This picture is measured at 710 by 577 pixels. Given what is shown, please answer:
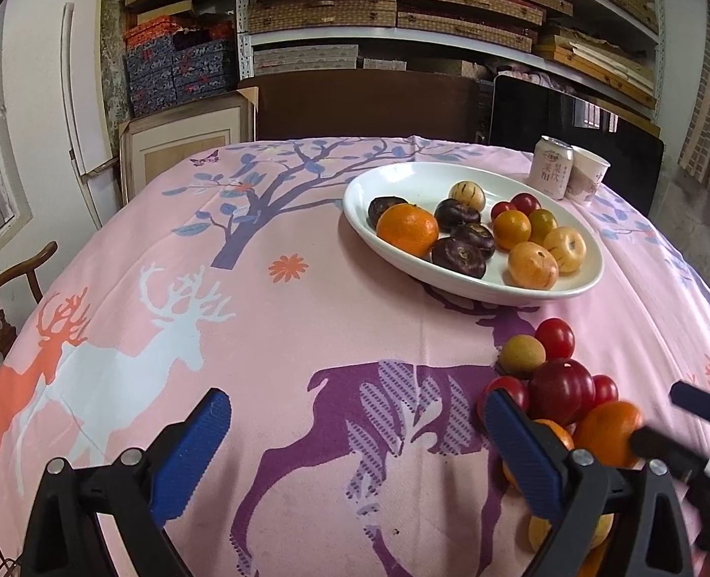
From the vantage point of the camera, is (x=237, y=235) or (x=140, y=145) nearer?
(x=237, y=235)

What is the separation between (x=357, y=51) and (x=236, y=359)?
1.198 m

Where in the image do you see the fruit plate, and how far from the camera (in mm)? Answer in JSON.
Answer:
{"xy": [467, 281], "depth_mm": 180}

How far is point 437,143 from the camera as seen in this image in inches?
21.69

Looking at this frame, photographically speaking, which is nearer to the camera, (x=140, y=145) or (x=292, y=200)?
(x=292, y=200)

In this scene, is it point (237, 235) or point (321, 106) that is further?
point (321, 106)

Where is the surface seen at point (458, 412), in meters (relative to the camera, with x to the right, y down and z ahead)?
(0.057, 0.068, 0.155)

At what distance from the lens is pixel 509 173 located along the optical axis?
1.499 ft

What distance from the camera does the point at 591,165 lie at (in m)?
0.344

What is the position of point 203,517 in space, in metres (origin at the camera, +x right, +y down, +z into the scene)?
(-0.072, 0.107, 0.105)

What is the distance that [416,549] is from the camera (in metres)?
0.099

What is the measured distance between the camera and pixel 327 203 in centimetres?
33.2

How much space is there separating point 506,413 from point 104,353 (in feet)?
0.789

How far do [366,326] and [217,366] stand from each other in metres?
0.099

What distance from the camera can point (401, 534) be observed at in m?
0.106

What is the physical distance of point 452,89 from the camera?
0.939m

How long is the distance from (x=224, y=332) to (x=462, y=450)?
16.3 centimetres

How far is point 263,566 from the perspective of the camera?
0.091 meters
